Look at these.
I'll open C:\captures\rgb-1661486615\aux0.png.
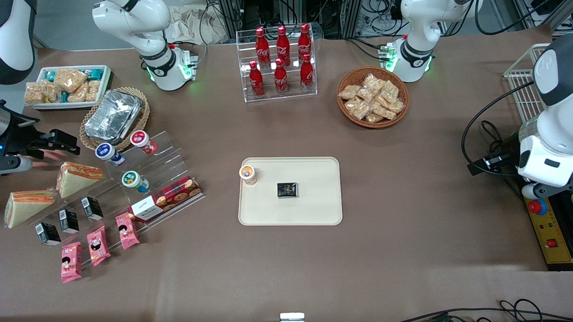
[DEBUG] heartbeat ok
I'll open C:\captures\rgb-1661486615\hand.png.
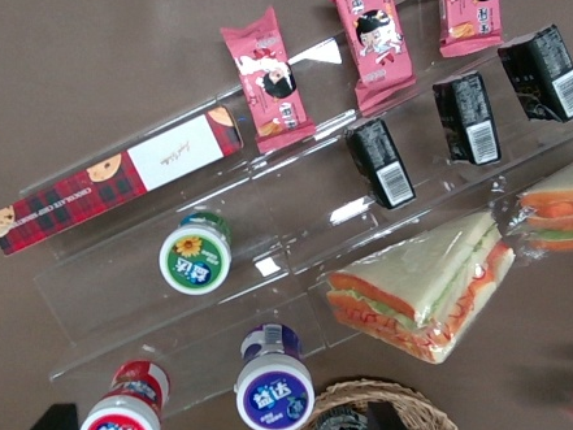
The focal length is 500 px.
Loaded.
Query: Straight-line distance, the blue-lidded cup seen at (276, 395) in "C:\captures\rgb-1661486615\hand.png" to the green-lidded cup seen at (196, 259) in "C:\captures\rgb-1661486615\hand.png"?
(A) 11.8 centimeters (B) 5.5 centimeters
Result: A
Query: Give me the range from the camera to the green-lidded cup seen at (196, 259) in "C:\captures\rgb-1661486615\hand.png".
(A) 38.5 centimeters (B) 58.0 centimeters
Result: A
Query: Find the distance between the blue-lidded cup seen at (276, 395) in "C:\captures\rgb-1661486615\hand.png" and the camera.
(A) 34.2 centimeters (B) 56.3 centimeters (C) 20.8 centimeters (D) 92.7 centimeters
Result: A
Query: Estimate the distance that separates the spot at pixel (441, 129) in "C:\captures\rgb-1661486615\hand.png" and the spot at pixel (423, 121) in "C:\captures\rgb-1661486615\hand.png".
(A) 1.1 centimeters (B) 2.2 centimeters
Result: B
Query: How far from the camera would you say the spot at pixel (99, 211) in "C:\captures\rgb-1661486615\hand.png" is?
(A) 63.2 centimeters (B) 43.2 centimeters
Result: B
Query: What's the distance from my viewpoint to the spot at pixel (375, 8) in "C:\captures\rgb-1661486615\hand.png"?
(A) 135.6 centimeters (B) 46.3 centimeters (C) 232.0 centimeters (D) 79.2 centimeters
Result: B
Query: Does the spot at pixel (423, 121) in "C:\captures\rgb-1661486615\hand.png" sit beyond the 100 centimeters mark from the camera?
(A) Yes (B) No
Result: B
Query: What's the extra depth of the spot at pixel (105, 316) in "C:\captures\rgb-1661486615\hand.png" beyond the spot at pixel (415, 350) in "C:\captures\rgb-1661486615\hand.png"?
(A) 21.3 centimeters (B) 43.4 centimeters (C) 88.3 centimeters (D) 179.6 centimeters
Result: A
